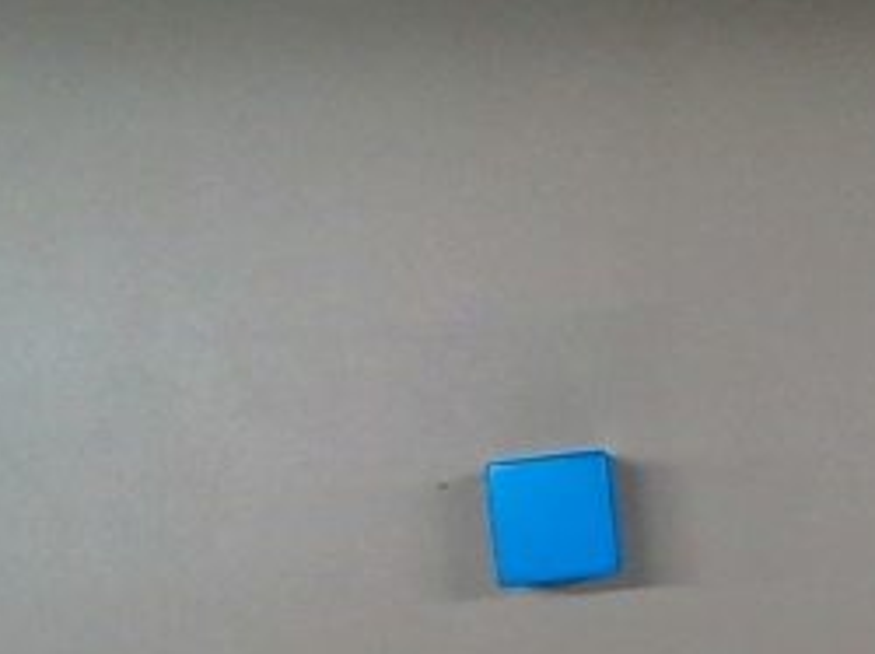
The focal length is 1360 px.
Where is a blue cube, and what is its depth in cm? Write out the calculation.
Position in the image: (554, 519)
Opposite edges: (547, 457), (561, 586)
Size in pixels = sqrt((561 - 547)^2 + (586 - 457)^2) = 130 px
Actual size: about 5.1 cm
Distance from the camera = focal length * actual size / size in pixels = 1360 * 5.1 / 130 = 53.4 cm
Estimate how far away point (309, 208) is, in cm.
59.0
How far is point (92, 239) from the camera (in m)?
0.594
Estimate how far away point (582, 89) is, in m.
0.584
